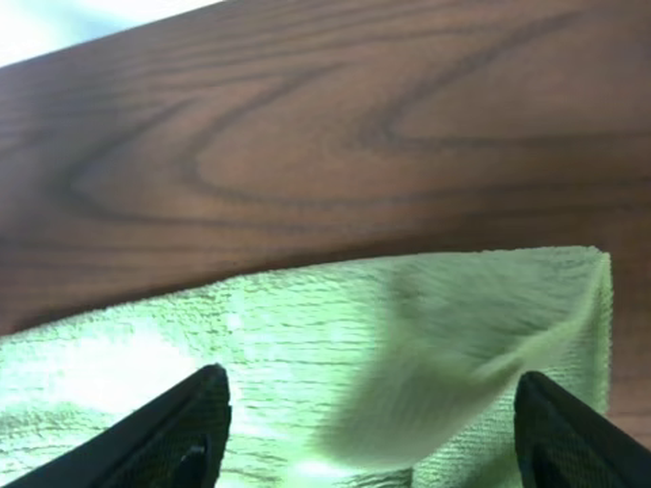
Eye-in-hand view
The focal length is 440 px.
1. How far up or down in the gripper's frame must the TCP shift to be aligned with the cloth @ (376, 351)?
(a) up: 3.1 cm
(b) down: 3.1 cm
b
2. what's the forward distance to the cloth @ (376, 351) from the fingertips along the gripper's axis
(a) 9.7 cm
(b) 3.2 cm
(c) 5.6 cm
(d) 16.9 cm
c
